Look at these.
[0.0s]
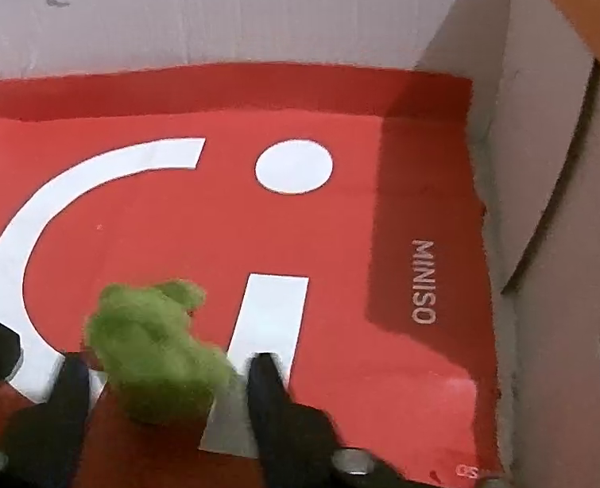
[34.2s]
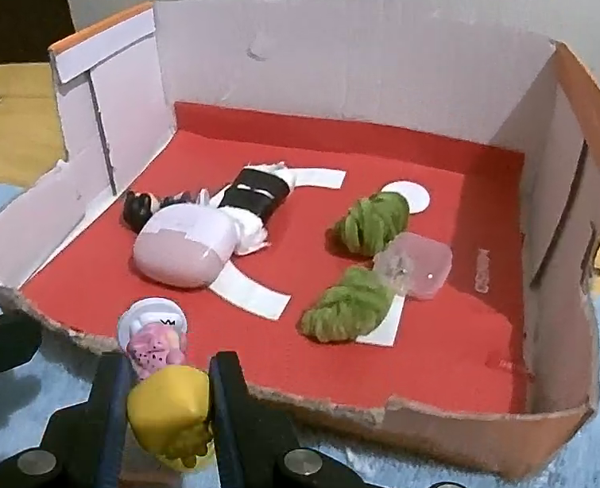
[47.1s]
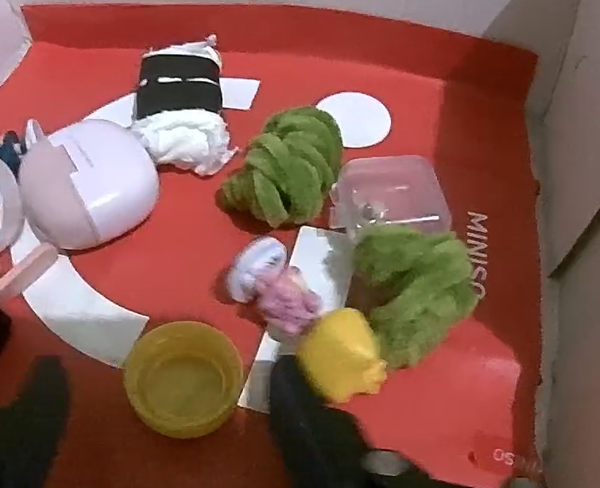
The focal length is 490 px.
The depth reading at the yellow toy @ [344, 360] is 11.6 centimetres.
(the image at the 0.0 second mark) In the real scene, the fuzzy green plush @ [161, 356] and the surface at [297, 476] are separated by 5.3 centimetres, point to point.
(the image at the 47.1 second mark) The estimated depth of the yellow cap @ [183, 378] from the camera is 12.1 centimetres.
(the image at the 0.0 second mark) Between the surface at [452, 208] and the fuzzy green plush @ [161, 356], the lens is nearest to the fuzzy green plush @ [161, 356].
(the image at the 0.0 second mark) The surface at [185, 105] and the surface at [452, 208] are 13.1 centimetres apart.
